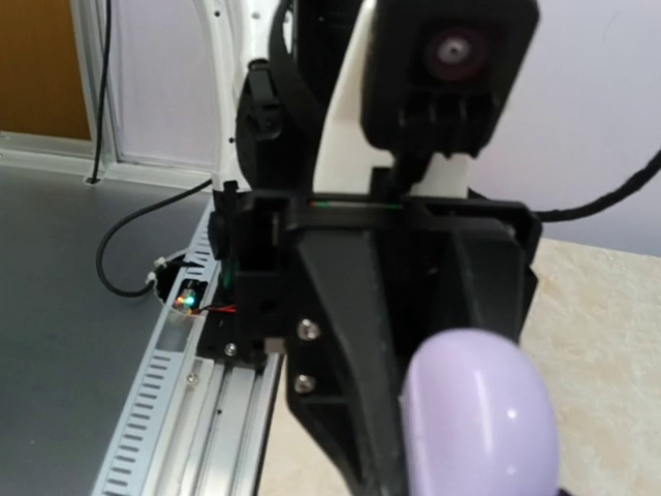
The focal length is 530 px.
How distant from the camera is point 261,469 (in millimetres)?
430

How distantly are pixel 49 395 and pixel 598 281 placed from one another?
65.3 centimetres

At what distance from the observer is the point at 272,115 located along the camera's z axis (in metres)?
0.272

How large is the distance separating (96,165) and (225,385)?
1.235 ft

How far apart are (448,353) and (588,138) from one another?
661mm

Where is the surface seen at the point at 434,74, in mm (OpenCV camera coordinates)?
(25, -40, 116)

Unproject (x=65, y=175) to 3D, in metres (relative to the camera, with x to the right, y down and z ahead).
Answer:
(-0.363, -0.102, 0.688)

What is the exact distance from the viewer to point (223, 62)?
0.417 metres

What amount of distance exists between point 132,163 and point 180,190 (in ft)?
0.323

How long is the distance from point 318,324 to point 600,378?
514 millimetres

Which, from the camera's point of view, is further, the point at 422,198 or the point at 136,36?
the point at 136,36

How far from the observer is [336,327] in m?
0.122

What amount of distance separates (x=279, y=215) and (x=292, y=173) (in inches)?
4.84

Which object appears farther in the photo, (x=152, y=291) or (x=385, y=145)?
(x=152, y=291)

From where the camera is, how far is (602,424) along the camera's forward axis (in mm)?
487

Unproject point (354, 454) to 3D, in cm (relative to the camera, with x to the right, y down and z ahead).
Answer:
(0.8, 5.3, 13.1)

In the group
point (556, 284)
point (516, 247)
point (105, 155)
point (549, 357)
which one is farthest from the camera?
point (105, 155)

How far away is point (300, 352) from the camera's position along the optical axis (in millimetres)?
148

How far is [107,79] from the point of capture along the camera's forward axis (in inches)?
25.10

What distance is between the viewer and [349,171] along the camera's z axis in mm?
163

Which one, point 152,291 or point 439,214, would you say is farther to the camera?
point 152,291

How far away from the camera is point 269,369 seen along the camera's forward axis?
499mm

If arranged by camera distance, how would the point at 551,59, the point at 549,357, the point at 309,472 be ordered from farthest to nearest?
the point at 551,59 > the point at 549,357 > the point at 309,472
